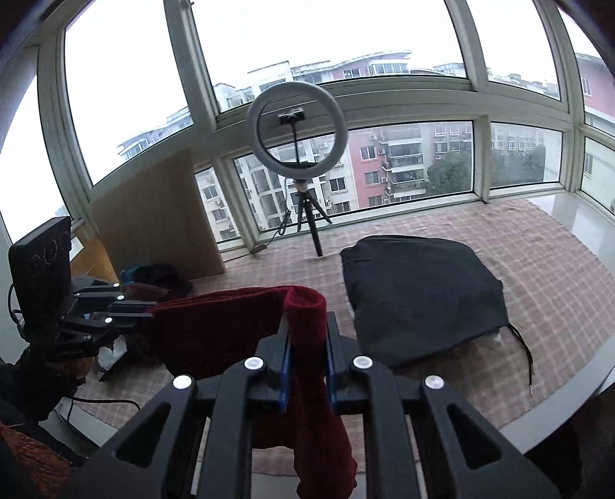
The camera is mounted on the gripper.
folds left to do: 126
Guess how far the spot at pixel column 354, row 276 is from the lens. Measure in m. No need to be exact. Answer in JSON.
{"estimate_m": 0.42}
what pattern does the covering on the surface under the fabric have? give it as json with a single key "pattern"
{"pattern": "checked"}
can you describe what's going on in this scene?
a robot gripper is reaching over a surface by some big windows, with a dark red cloth hanging in front of it and a dark piece of fabric lying nearby. another robot arm is on the left, and a ring light on a tripod stands near the glass. apartment buildings are visible outside.
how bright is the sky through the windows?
very bright, washed out to white
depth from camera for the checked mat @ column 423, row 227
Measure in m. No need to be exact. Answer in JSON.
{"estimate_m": 0.67}
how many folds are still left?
126 folds
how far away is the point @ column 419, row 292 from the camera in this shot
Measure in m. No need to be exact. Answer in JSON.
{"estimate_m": 0.35}
